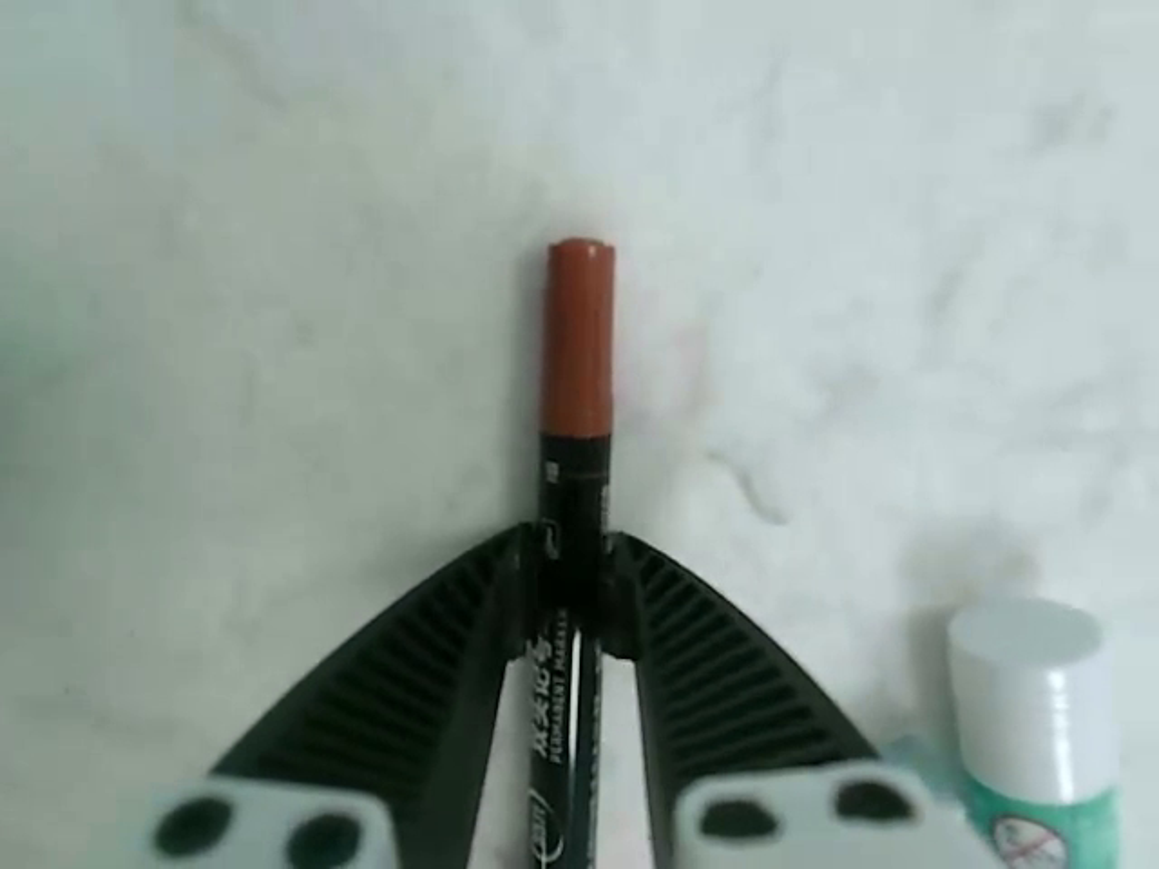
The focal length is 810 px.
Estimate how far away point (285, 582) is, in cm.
13.5
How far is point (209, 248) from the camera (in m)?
0.119
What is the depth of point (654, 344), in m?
0.128
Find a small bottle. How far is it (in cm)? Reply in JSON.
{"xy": [1025, 679], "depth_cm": 12.6}
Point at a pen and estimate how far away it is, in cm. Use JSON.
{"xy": [582, 344], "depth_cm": 12.4}
